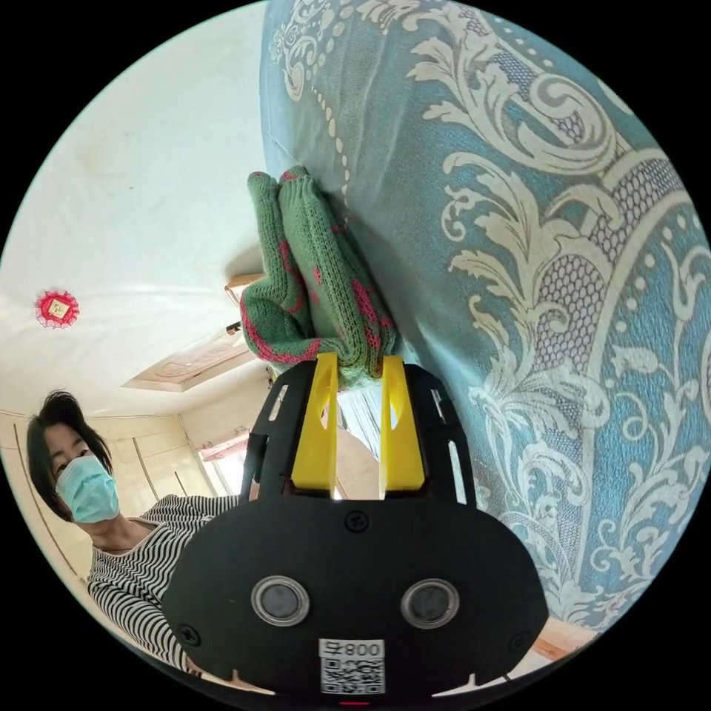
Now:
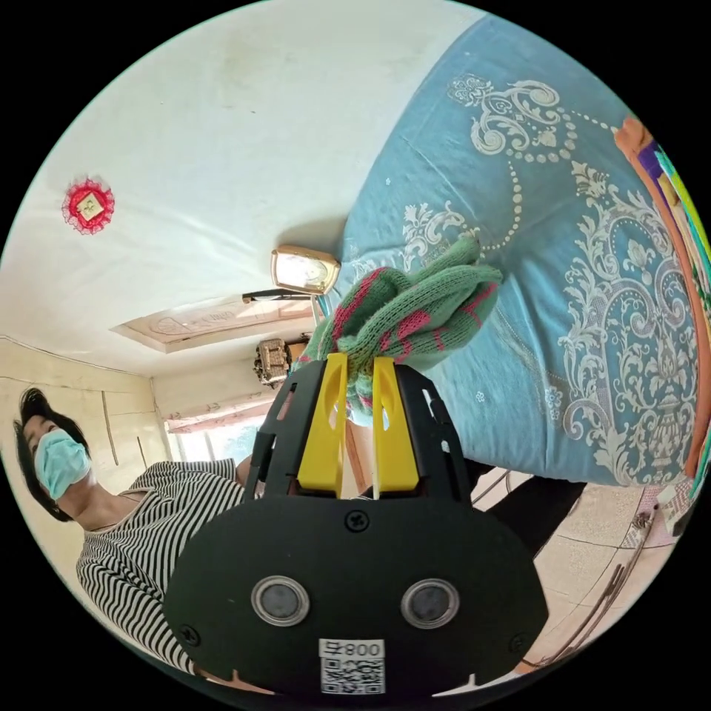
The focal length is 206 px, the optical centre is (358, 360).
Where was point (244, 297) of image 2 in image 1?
[228, 329]
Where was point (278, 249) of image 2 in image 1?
[231, 284]
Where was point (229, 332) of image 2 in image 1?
[233, 360]
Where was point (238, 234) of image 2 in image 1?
[186, 283]
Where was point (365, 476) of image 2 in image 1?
hidden
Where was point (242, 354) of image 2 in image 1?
[255, 376]
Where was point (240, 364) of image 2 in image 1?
[255, 386]
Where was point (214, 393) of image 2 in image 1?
[238, 417]
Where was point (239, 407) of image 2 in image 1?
hidden
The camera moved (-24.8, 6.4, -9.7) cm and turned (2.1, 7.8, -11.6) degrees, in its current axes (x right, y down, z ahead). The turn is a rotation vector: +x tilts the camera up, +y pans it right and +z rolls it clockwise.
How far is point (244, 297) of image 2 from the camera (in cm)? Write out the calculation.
Same point in image 1: (228, 329)
Lens distortion: too large to triangulate
Estimated depth ≈ 124.8 cm
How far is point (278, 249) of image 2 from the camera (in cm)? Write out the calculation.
Same point in image 1: (231, 284)
Lens distortion: too large to triangulate
Estimated depth ≈ 81.3 cm
